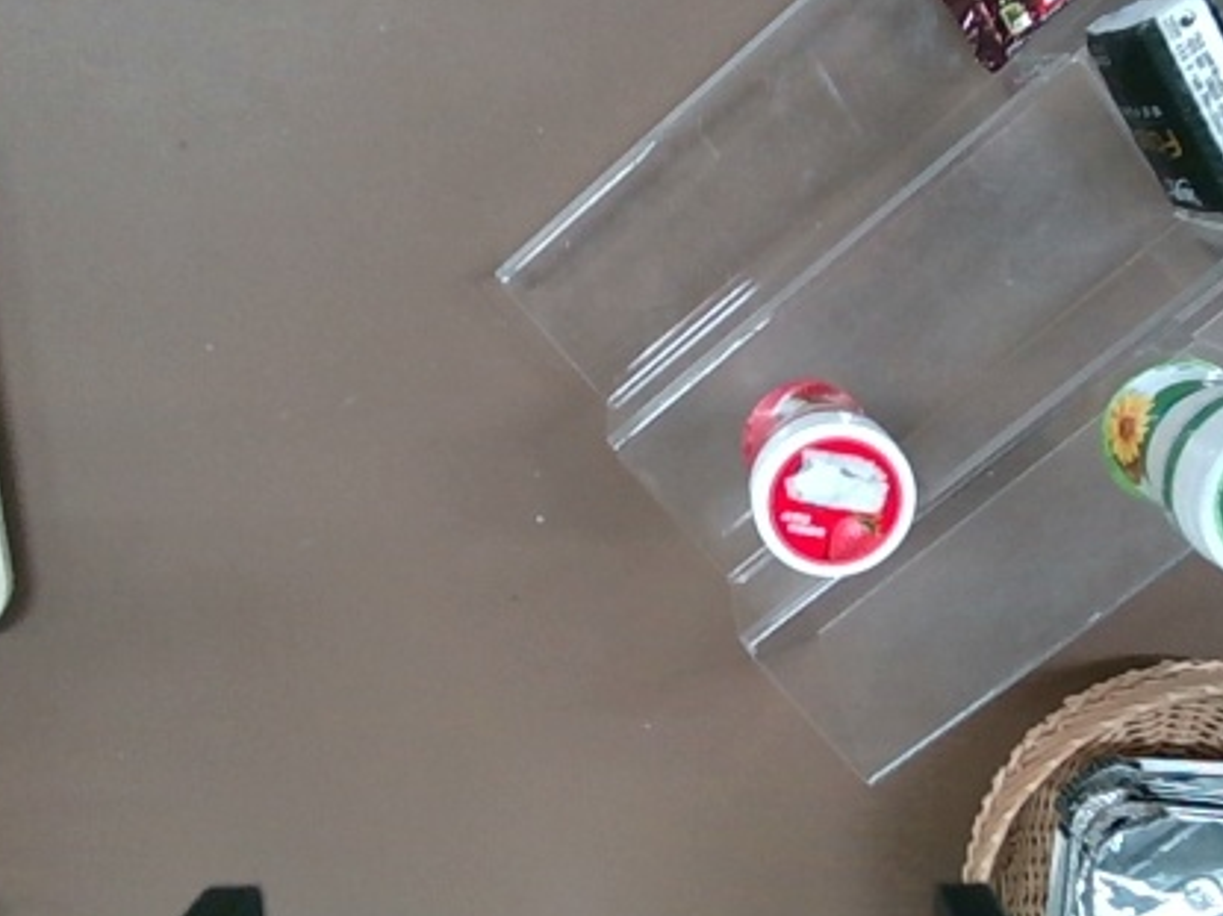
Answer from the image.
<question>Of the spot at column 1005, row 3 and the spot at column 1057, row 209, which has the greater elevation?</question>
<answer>It's the spot at column 1057, row 209.</answer>
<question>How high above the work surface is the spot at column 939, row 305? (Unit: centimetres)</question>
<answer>It's 8.3 centimetres up.</answer>
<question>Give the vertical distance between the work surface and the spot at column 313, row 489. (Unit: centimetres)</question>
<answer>It's 0.0 centimetres up.</answer>
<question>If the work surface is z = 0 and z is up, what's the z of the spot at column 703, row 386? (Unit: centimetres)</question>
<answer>It's 8.6 centimetres up.</answer>
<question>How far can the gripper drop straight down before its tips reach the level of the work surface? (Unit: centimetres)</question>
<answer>The drop is 40.1 centimetres.</answer>
